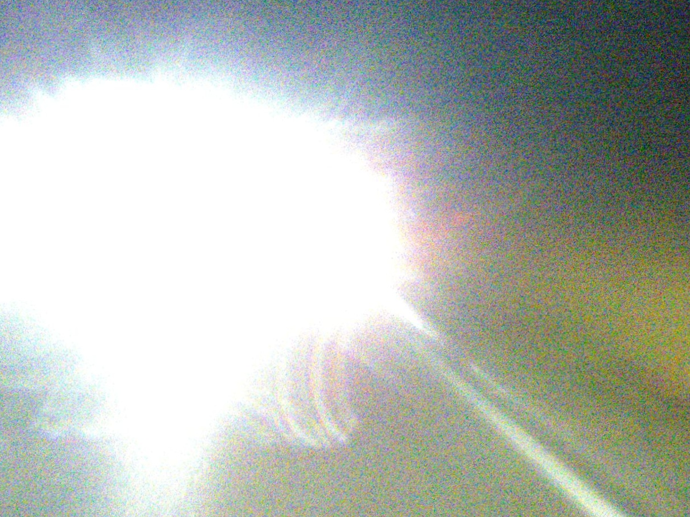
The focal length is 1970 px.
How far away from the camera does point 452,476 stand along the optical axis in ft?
36.9

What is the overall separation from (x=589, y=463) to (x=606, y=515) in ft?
6.41

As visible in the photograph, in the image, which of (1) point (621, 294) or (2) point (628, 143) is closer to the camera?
(1) point (621, 294)

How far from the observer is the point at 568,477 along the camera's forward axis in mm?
11233

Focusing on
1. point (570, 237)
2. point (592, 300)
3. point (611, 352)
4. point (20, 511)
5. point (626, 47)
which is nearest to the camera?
point (20, 511)

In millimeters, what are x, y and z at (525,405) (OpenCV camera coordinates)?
(1362, 1106, 14915)

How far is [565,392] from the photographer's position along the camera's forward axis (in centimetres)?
1488

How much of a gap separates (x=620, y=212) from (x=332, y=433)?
63.1 feet

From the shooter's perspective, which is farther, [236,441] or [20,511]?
[236,441]

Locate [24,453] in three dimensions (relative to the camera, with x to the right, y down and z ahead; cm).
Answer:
(-197, 119, 1204)

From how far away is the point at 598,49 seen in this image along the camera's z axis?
41.3 metres

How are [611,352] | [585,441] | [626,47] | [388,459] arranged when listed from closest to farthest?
[388,459] → [585,441] → [611,352] → [626,47]

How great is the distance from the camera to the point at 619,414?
1266 cm

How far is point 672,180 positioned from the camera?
31.9 metres

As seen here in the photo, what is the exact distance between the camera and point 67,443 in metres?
12.2

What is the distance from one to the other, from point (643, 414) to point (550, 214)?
25.6 m

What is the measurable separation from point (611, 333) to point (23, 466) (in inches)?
391

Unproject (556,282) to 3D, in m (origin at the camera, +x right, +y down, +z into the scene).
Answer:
(2.90, 0.32, 27.05)

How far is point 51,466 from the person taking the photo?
1156cm

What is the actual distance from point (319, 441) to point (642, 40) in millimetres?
25127

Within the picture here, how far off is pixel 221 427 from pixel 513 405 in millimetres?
3109

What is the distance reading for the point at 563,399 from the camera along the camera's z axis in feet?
47.3

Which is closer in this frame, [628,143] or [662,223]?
[662,223]
